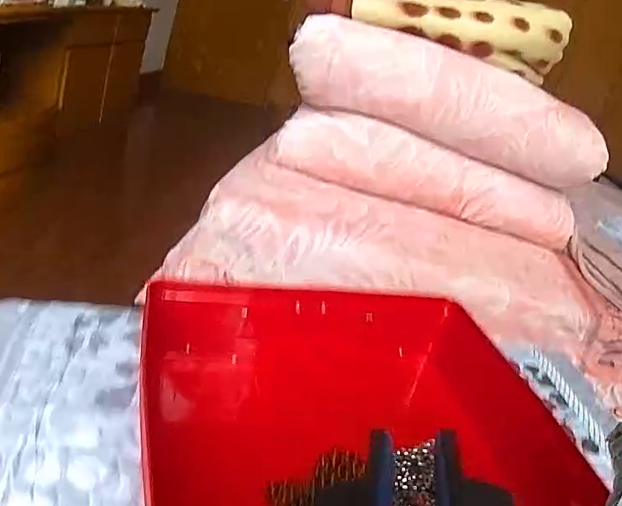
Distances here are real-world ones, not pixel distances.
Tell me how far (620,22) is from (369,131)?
9.905 feet

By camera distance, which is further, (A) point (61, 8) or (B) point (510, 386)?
(A) point (61, 8)

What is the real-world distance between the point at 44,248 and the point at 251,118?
7.458 feet

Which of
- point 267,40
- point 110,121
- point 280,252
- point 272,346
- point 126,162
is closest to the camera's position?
point 272,346

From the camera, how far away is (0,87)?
1.804m

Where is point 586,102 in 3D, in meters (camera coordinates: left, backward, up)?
(-1.828, -3.076, 1.103)

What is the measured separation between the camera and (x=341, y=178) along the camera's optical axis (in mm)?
975

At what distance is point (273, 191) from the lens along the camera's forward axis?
2.920 feet

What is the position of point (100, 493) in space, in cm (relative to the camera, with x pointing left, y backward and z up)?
(12.7, -25.4, -12.9)

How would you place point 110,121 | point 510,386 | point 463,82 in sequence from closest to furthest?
point 510,386 < point 463,82 < point 110,121

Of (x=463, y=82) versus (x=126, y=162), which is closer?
(x=463, y=82)

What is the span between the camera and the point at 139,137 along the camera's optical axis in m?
2.520

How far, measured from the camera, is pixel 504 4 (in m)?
0.911

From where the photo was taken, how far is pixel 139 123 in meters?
2.760

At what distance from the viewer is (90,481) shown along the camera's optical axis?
259 mm

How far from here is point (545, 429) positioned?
0.297 meters

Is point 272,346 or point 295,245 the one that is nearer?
point 272,346

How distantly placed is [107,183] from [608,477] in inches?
76.81

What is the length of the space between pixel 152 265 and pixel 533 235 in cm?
104.8

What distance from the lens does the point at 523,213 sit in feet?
3.147

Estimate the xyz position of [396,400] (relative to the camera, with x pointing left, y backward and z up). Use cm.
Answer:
(-6.7, -39.1, -11.6)

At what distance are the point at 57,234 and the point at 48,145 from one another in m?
0.672

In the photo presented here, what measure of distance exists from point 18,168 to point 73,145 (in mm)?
447
